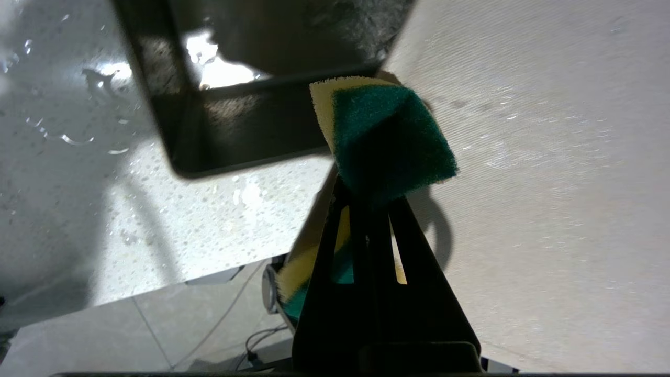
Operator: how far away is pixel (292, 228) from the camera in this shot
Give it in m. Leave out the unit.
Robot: 0.348
